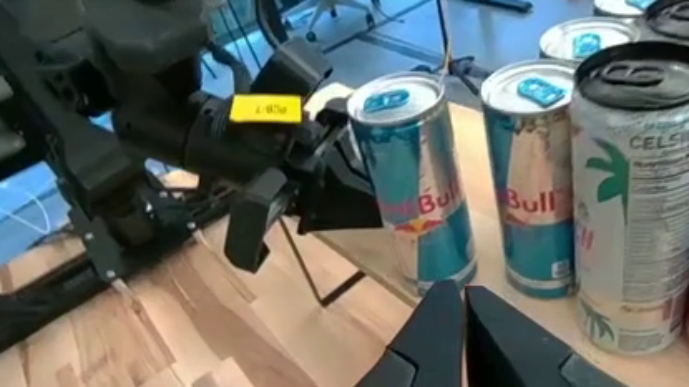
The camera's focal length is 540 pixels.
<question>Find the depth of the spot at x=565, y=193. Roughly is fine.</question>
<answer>Approximately 10in.</answer>
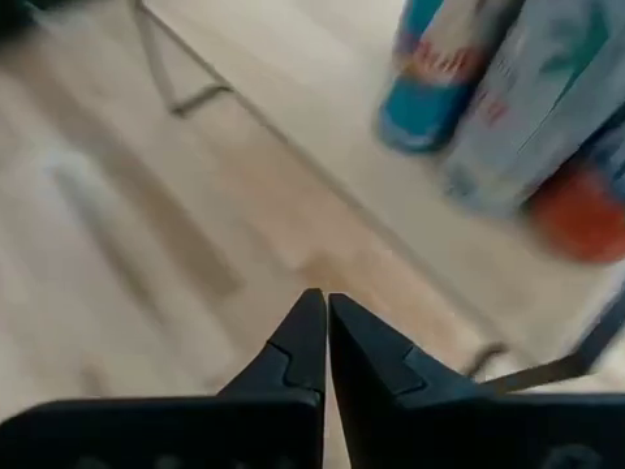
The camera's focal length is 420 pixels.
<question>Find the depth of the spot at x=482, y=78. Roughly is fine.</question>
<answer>Approximately 9in.</answer>
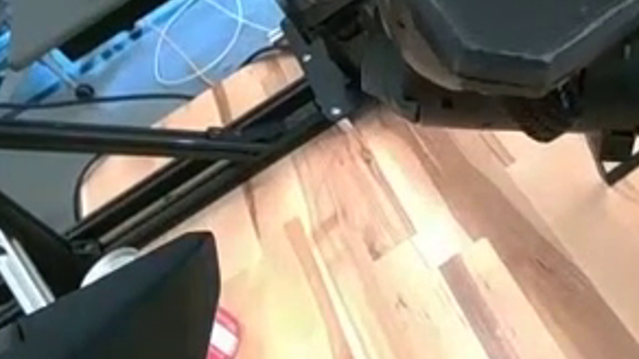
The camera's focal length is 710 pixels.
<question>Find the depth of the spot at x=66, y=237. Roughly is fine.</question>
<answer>Approximately 31in.</answer>
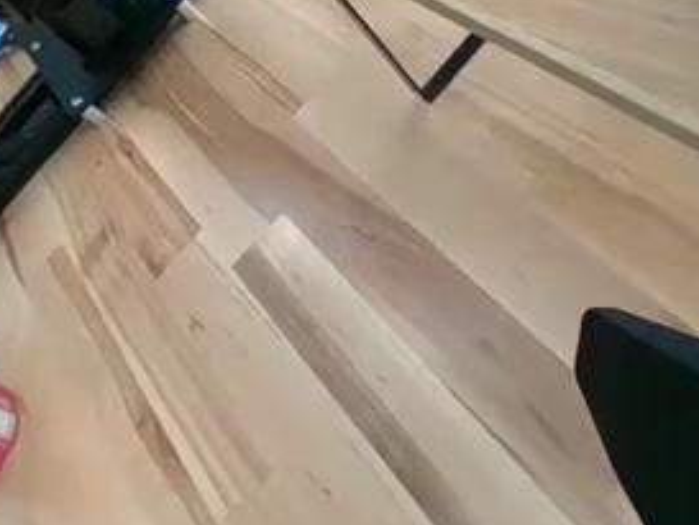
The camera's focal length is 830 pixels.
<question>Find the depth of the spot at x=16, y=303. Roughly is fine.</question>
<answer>Approximately 23in.</answer>
